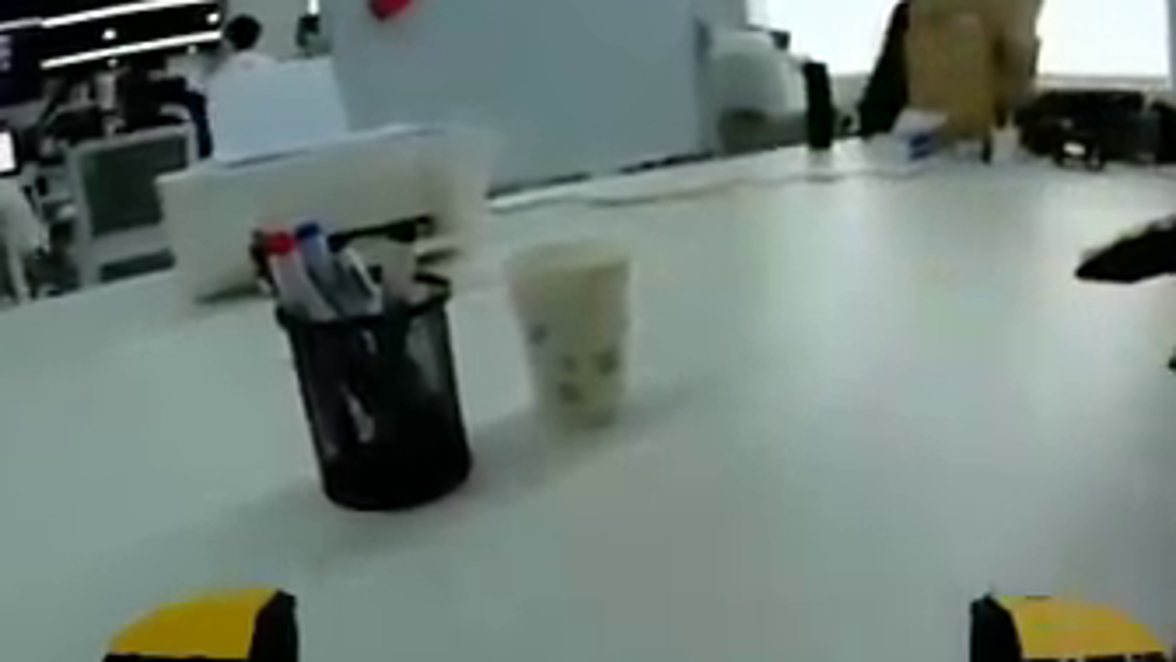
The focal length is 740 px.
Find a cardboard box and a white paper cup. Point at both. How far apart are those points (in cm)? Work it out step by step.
Cardboard box: pixel (974, 43), depth ≈ 147.0 cm
White paper cup: pixel (572, 331), depth ≈ 39.5 cm
Offset in the image plane ≈ 98.3 cm
Depth offset = 147.0 − 39.5 = 107.5 cm
Total distance = √(offset in the image plane² + depth offset²) = √(98.3² + 107.5²) = 145.7 cm
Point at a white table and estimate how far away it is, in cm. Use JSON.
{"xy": [694, 576], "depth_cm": 27.1}
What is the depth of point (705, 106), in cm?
169.7
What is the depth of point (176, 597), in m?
0.256
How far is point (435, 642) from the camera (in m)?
0.240
